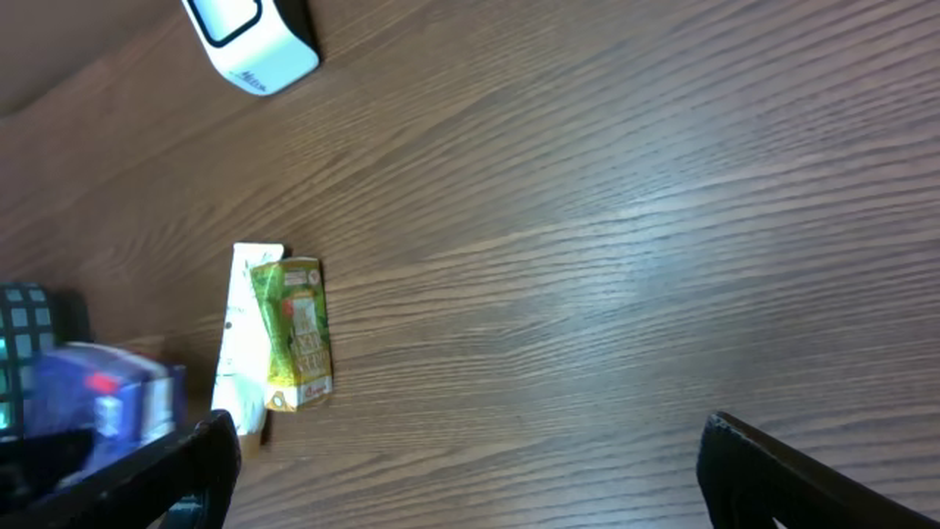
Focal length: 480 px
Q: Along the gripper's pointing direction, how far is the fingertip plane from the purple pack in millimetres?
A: around 253 millimeters
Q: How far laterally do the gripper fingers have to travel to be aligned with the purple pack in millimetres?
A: left by 310 millimeters
